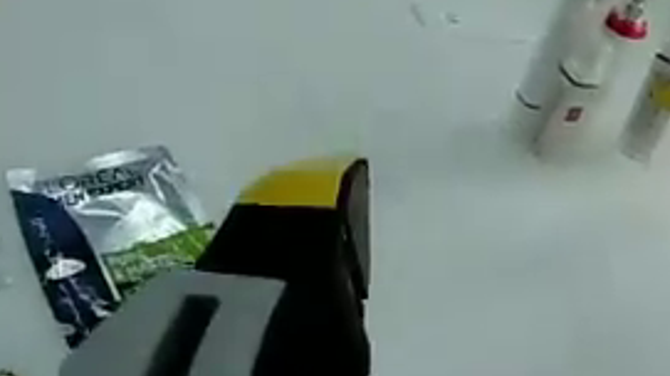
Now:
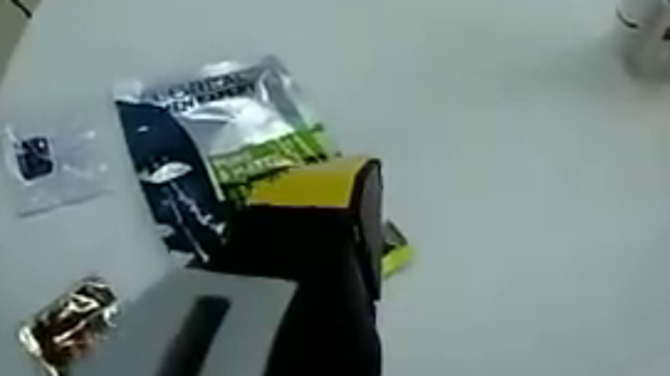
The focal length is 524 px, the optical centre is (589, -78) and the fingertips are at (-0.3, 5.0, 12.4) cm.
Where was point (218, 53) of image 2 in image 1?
[109, 145]
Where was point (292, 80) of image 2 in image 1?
[181, 173]
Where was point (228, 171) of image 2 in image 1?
[122, 270]
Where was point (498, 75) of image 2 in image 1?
[394, 164]
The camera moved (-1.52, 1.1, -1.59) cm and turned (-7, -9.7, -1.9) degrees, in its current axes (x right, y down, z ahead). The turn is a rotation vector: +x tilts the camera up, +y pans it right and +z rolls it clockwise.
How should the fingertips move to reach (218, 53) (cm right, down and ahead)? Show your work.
Same point in image 1: (109, 145)
Lens distortion: too large to triangulate
Depth by eye ≈ 25.7 cm
Right of the camera ≈ -22.9 cm
Down from the camera ≈ 8.0 cm
Offset = (right, down, depth) - fingertips = (-22.9, 8.0, 25.7) - (-0.3, 5.0, 12.4) = (-22.6, 3.0, 13.3) cm
Between the fingers? no
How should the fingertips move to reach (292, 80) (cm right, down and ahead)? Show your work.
Same point in image 1: (181, 173)
Lens distortion: too large to triangulate
Depth by eye ≈ 27.1 cm
Right of the camera ≈ -18.0 cm
Down from the camera ≈ 9.6 cm
Offset = (right, down, depth) - fingertips = (-18.0, 9.6, 27.1) - (-0.3, 5.0, 12.4) = (-17.7, 4.6, 14.7) cm
Between the fingers? no
